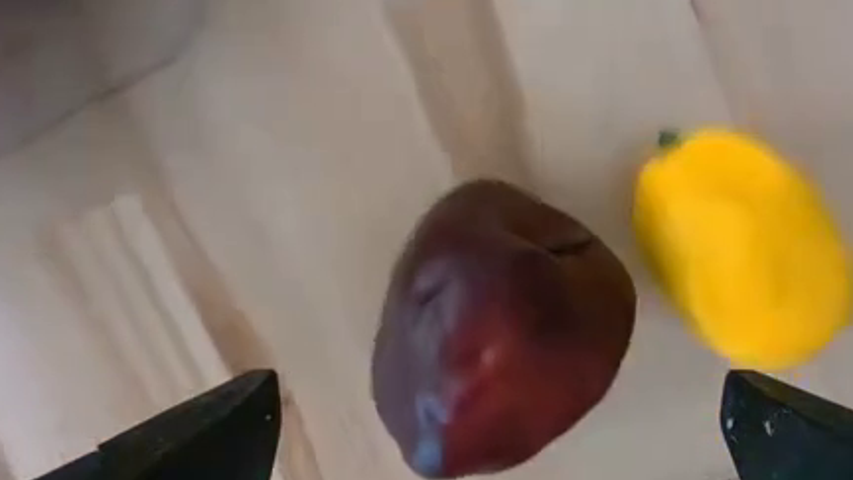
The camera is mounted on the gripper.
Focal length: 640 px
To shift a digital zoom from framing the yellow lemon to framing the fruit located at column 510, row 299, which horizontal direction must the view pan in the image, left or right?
left
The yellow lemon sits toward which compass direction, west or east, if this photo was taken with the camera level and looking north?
east
